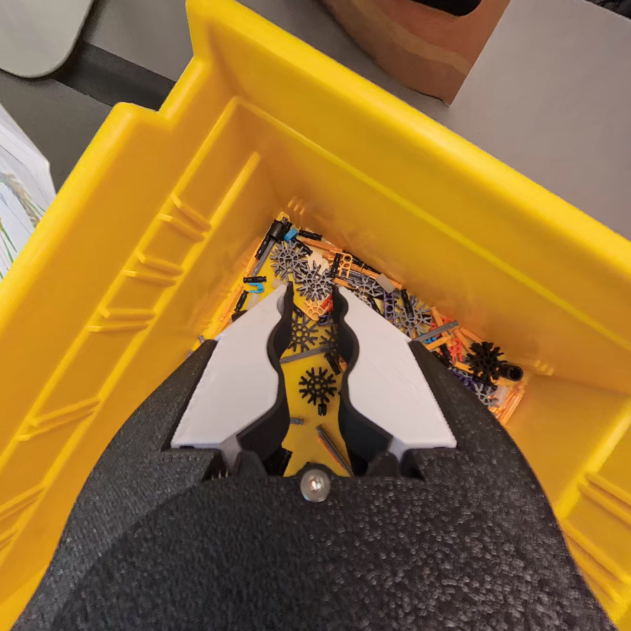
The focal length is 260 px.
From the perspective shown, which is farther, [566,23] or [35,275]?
[566,23]

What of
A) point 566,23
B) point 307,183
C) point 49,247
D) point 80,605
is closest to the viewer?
point 80,605

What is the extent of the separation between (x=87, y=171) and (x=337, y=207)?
0.087m

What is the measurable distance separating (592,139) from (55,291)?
275mm

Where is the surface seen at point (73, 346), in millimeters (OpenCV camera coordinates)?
(-84, 11, 92)

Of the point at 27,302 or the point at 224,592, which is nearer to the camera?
the point at 224,592

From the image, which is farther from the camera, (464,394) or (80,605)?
(464,394)

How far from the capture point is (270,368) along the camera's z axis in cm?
8.3

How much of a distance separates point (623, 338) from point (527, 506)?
71 mm

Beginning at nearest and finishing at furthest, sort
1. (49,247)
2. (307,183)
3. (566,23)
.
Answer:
(49,247) → (307,183) → (566,23)

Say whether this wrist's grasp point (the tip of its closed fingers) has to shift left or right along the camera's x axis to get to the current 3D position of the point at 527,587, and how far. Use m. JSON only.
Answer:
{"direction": "right", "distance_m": 0.032}

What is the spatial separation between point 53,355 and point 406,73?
0.223m

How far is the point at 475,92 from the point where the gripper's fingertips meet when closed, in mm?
158

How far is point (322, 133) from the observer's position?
0.083 meters

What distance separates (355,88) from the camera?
65 millimetres

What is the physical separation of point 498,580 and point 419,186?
8.7 cm

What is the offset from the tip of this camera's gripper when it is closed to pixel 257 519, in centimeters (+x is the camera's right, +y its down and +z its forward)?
(-1.0, 5.1, -10.6)

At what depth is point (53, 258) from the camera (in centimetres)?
7.0

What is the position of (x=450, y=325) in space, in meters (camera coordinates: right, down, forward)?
(0.077, 0.006, 0.152)

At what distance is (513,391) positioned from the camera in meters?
0.156

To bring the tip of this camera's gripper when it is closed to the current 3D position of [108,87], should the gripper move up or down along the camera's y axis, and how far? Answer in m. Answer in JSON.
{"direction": "up", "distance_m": 0.133}

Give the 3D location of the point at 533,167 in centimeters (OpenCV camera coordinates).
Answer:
(13.4, -9.1, 16.2)

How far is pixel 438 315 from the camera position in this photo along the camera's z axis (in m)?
0.155

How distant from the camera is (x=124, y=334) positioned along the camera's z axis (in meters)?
0.110

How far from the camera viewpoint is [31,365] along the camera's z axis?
3.29 inches

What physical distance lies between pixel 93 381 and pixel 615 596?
204 mm

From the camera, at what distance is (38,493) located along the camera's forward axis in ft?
0.389
